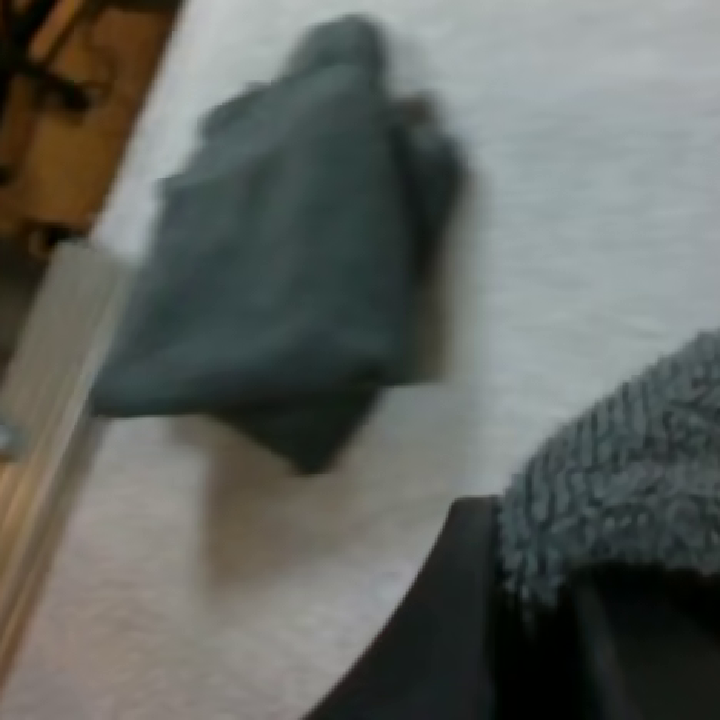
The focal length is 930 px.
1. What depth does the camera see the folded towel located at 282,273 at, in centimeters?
33.0
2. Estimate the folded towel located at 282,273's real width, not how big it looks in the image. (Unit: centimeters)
11.5
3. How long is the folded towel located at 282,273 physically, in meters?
0.167
